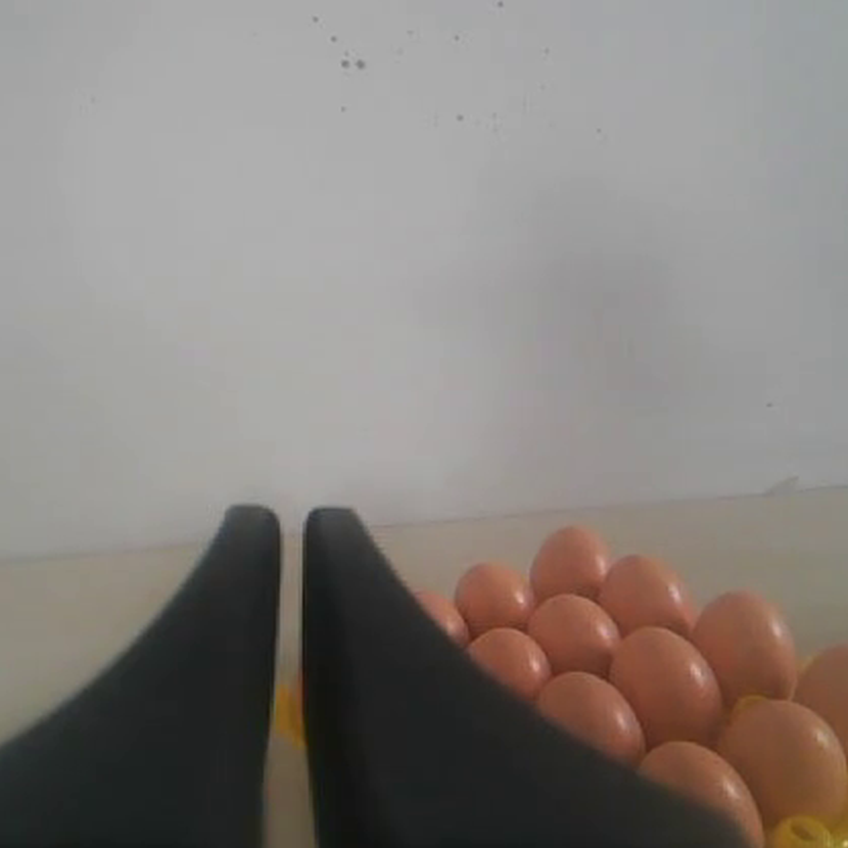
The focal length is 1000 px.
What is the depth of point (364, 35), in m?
0.622
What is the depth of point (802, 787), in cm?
34.2
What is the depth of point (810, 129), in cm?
64.9
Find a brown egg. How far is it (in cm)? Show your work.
Position in the image: (783, 748)
Edge pixels: (751, 787), (834, 734)
Apparent size = sqrt((834 - 751)^2 + (787 - 734)^2) = 98 px
Physical size ≈ 3.5 cm
Distance from the camera = focal length * physical size / apparent size = 1000 * 3.5 / 98 = 35.7 cm
